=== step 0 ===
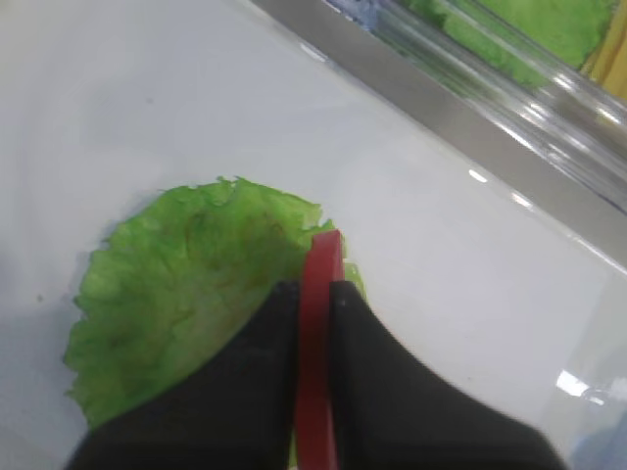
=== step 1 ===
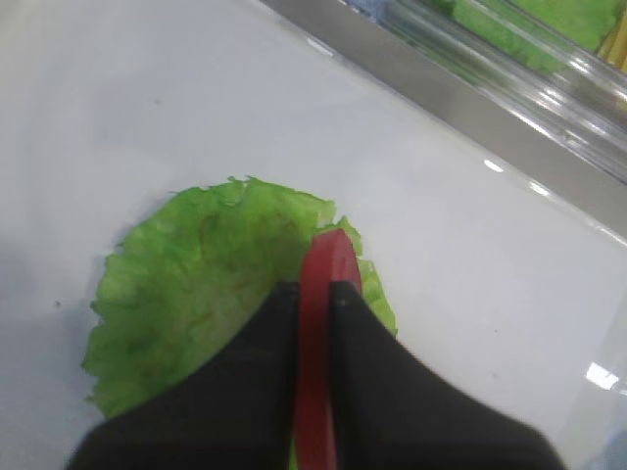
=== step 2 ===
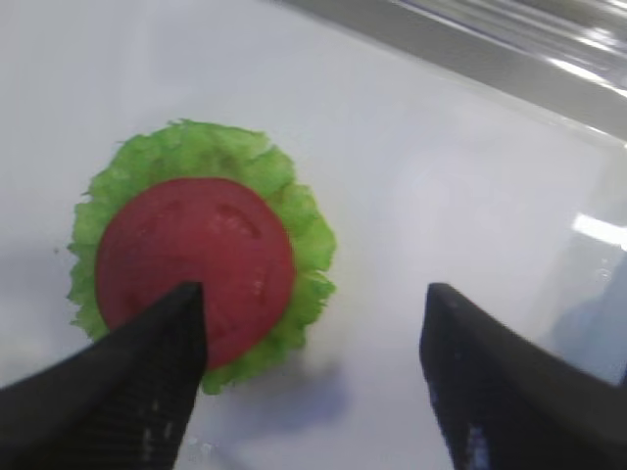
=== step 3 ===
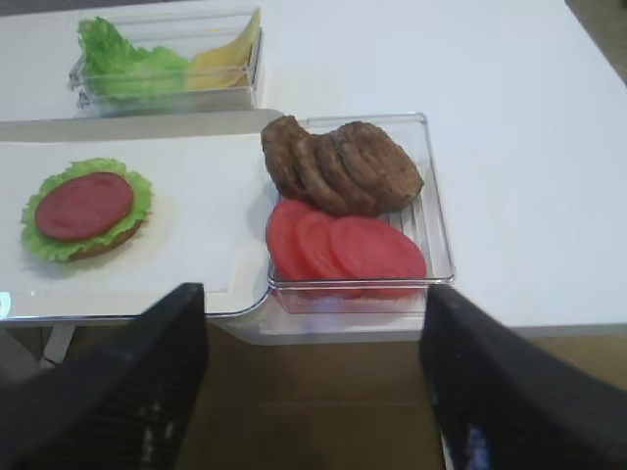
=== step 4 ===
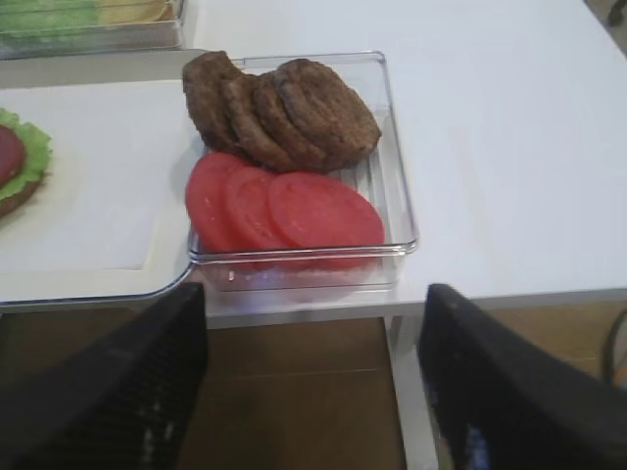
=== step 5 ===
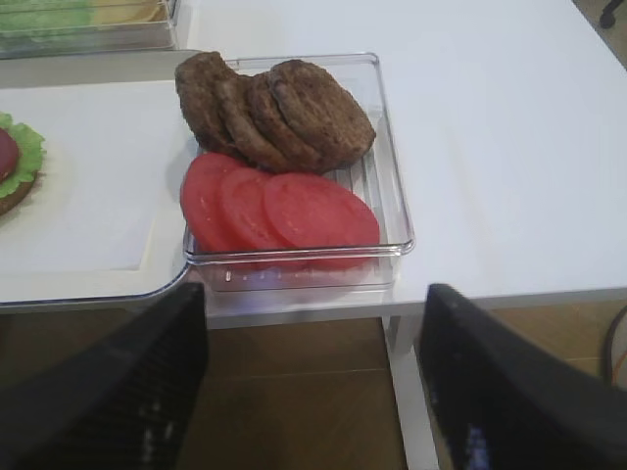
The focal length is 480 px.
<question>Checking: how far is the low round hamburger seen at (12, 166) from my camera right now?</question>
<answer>Roughly 0.343 meters from the viewpoint.</answer>
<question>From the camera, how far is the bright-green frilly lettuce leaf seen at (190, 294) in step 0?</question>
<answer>Looks like 0.185 meters.</answer>
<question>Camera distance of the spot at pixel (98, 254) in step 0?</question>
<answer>Roughly 0.183 meters.</answer>
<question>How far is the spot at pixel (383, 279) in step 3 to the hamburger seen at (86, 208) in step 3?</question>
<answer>roughly 0.271 meters</answer>
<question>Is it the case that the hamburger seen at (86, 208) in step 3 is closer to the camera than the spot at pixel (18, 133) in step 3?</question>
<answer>yep</answer>
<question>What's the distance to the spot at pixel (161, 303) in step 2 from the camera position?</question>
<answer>About 0.104 meters.</answer>
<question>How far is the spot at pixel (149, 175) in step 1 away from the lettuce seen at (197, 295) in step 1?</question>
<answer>Estimated: 0.060 meters.</answer>
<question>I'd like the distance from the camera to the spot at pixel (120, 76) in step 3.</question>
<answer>Its depth is about 0.514 meters.</answer>
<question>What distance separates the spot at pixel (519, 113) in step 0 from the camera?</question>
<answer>Estimated at 0.206 meters.</answer>
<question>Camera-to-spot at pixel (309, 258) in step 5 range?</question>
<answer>Depth: 0.273 meters.</answer>
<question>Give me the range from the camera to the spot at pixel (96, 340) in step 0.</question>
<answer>I'd say 0.178 meters.</answer>
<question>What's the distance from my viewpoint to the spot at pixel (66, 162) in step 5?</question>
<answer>0.379 meters, roughly.</answer>
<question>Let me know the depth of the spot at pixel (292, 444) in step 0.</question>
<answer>Close to 0.119 meters.</answer>
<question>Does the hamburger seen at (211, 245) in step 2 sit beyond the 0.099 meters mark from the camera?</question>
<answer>yep</answer>
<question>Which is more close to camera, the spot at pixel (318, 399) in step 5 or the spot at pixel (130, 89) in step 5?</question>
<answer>The spot at pixel (130, 89) in step 5, it seems.</answer>
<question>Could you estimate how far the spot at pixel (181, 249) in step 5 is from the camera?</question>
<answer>It's about 0.325 meters away.</answer>
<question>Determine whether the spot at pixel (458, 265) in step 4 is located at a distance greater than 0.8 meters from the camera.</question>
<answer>nope</answer>
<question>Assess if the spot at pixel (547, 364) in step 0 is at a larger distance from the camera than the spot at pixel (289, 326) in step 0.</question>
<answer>yep</answer>
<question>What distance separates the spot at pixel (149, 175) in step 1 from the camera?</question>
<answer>That's 0.207 meters.</answer>
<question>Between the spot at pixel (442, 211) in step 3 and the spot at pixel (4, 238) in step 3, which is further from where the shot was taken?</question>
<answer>The spot at pixel (4, 238) in step 3 is deeper.</answer>
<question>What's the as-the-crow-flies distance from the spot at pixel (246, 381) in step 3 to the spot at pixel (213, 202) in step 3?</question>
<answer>Roughly 0.840 meters in a straight line.</answer>
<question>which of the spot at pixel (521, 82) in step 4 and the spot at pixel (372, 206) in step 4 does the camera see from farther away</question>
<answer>The spot at pixel (521, 82) in step 4 is further.</answer>
